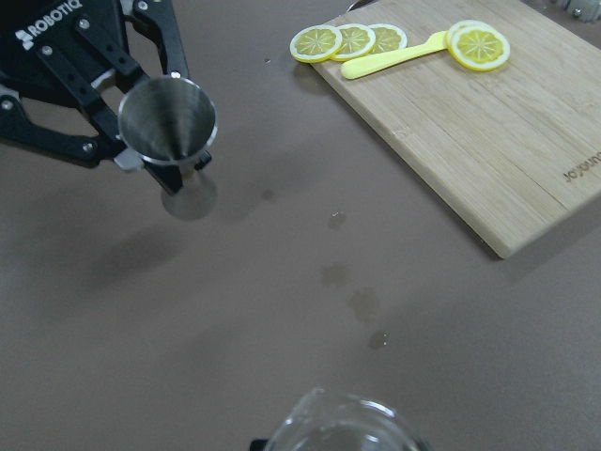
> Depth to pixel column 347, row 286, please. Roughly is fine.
14 inches
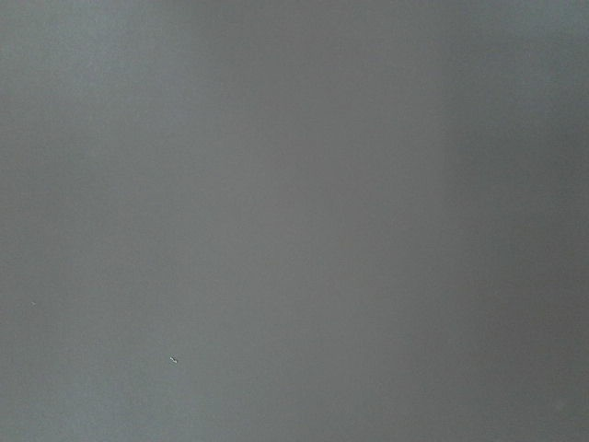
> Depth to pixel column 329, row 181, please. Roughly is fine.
16 inches
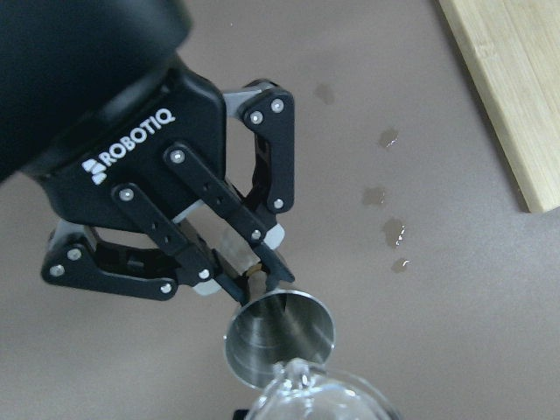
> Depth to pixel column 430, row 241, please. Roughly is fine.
14 inches
